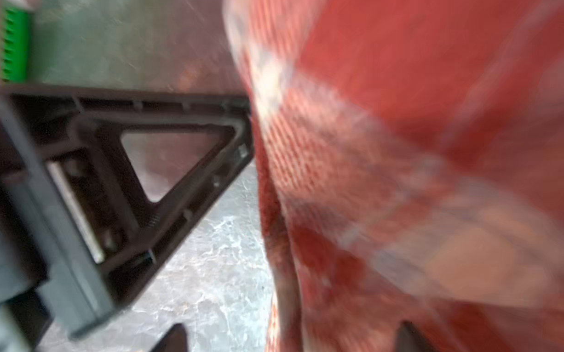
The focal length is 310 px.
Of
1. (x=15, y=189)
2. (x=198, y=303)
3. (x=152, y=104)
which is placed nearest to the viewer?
(x=15, y=189)

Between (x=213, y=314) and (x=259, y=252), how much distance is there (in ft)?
0.163

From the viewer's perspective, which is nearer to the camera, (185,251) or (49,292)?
(49,292)

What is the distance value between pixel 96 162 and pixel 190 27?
4.76 inches

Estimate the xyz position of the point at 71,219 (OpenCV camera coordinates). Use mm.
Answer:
(-56, 11, 83)

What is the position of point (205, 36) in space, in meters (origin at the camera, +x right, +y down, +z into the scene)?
(-0.045, -0.077, 0.180)

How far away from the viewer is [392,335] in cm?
11.4

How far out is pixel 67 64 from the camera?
0.244m

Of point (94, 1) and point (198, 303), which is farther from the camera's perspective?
point (94, 1)

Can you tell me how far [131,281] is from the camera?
93 millimetres

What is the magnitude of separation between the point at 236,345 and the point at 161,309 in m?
0.059

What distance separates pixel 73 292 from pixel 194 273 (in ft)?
0.361

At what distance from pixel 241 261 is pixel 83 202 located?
10.0cm

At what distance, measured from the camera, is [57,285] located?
0.277 feet

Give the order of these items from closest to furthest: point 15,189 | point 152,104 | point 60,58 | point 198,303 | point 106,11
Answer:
point 15,189
point 152,104
point 198,303
point 106,11
point 60,58

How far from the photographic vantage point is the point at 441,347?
112mm

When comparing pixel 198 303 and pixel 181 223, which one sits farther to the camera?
pixel 198 303

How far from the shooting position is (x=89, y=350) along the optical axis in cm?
24.4

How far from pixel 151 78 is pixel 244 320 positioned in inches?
5.96

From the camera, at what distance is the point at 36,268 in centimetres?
8.1

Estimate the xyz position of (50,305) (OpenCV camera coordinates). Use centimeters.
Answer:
(-6.2, 3.2, 8.5)

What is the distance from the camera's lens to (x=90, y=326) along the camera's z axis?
87mm

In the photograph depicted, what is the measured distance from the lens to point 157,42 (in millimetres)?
198
